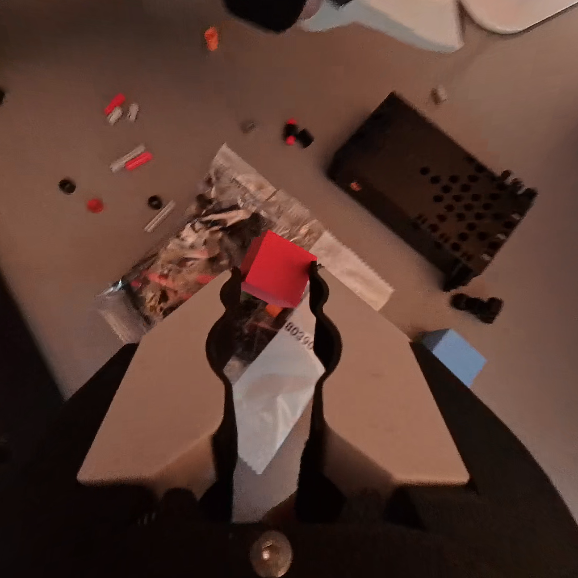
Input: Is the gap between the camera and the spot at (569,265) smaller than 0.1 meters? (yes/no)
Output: no
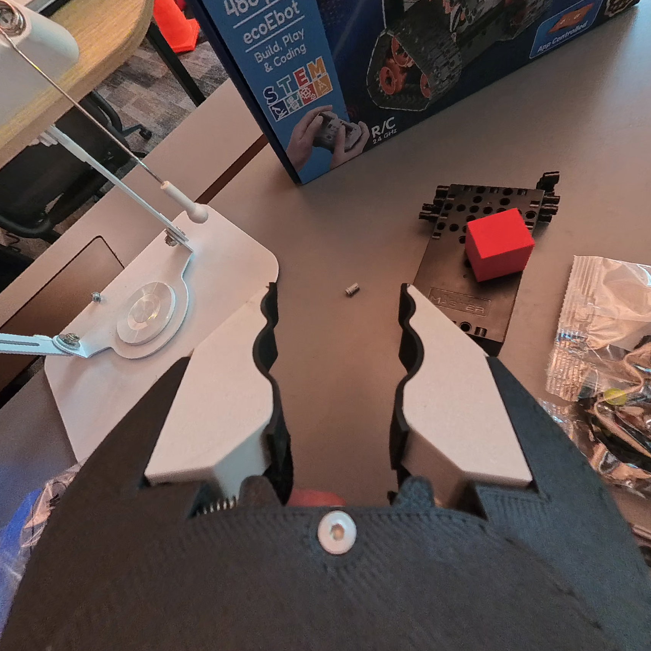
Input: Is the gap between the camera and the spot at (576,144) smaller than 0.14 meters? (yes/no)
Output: no
